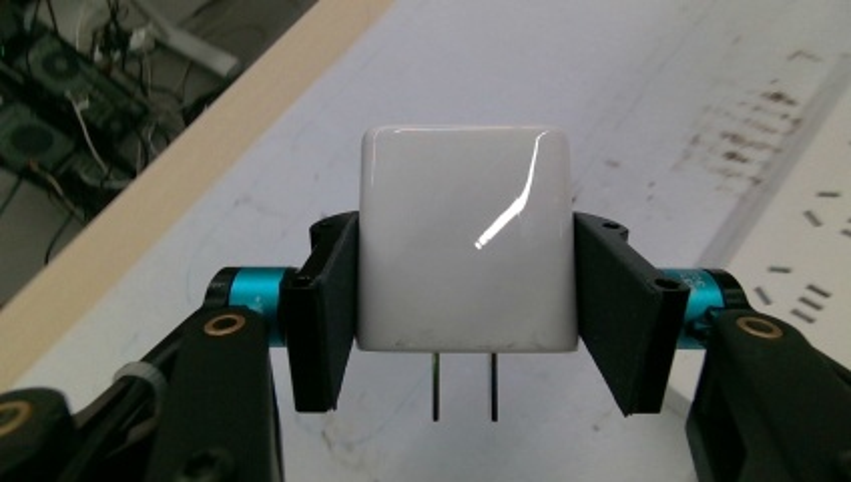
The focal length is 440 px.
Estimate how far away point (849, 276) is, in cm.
16.8
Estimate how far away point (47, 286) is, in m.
0.31
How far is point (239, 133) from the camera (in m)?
0.32
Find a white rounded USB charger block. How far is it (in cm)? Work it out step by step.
Position in the image: (464, 284)
Opposite edges: (467, 127), (467, 350)
Size in pixels = 350 − 127 = 223 px
Physical size ≈ 4.5 cm
Distance = focal length × physical size / size in pixels = 440 × 4.5 / 223 = 8.9 cm
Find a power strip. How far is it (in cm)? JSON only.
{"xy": [789, 260], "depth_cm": 17.5}
